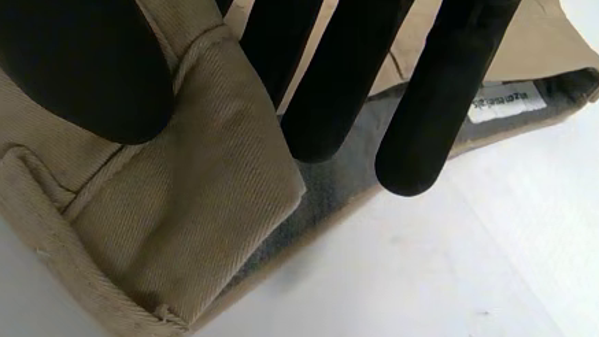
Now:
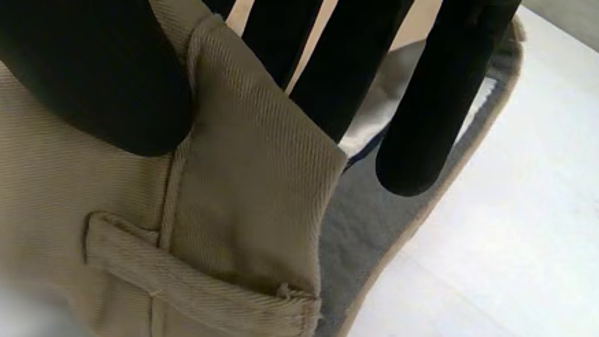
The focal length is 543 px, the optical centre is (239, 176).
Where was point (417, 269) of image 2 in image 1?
[447, 185]
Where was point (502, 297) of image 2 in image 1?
[527, 244]
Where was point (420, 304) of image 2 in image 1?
[438, 219]
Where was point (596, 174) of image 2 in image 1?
out of view
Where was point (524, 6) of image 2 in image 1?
out of view
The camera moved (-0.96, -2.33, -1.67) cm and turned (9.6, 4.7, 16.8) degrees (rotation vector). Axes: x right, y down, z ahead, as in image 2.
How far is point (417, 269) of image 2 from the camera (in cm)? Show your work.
In image 1: (447, 185)
Lens distortion: small
With the camera's turn undone = (447, 185) rotated by (-9.6, -4.7, -16.8) degrees = (406, 221)
Disparity in y = 221 − 269 = -48 px
Pixels from centre = 221 − 176 = 45 px
Depth = (focal length × move down − pixels from centre × move ahead) / disparity = (543 × (-2.33) − 45 × (-1.67)) / (-48) = (-1265.19 − (-75.15)) / (-48) = -1190.04 / (-48) = 24.8 cm
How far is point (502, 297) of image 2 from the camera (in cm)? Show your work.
In image 1: (527, 244)
Lens distortion: small
With the camera's turn undone = (527, 244) rotated by (-9.6, -4.7, -16.8) degrees = (498, 253)
Disparity in y = 253 − 297 = -44 px
Pixels from centre = 253 − 176 = 77 px
Depth = (focal length × move down − pixels from centre × move ahead) / disparity = (543 × (-2.33) − 77 × (-1.67)) / (-44) = (-1265.19 − (-128.59)) / (-44) = -1136.6 / (-44) = 25.8 cm
